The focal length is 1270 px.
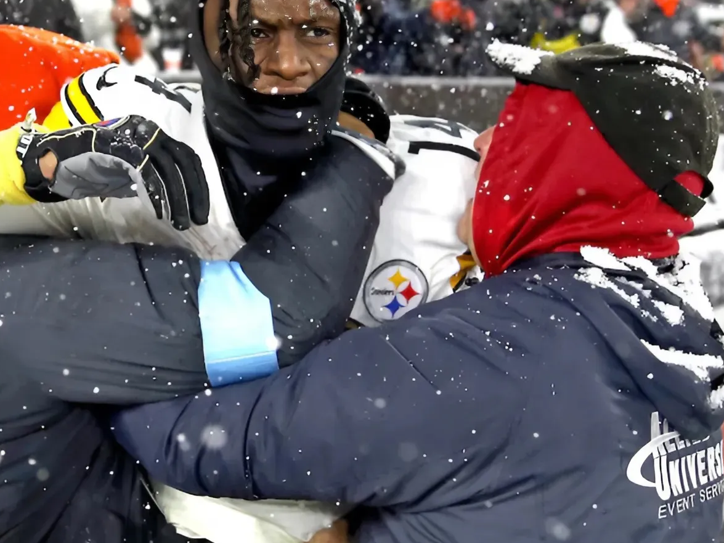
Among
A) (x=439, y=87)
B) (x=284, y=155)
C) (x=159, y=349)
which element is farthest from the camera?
(x=439, y=87)

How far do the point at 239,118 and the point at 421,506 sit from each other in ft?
2.50

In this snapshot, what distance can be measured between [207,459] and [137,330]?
0.70 feet

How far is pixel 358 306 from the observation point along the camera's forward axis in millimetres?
2398

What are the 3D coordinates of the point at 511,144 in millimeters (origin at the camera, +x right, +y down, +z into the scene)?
(239, -204, 2032)

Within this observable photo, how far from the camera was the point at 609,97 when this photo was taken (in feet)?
6.38

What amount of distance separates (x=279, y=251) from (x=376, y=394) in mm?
281

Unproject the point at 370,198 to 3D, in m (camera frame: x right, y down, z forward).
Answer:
(0.01, -0.12, 2.13)

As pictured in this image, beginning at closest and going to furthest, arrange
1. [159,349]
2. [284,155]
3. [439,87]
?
[159,349], [284,155], [439,87]

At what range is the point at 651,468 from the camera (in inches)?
77.3

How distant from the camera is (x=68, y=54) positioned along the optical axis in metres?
2.29

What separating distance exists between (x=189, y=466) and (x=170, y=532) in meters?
0.43

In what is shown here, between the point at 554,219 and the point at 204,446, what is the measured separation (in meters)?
0.64

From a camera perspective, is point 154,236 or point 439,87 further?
point 439,87

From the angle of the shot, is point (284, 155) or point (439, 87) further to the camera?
point (439, 87)

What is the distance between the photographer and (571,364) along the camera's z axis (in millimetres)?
1889

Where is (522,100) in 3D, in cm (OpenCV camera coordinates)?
(26, -28, 204)

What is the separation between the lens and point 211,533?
2.06m

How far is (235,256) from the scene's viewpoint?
200 cm

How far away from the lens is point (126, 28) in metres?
8.86

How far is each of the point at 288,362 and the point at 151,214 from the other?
1.31 feet

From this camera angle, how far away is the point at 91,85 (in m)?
2.14
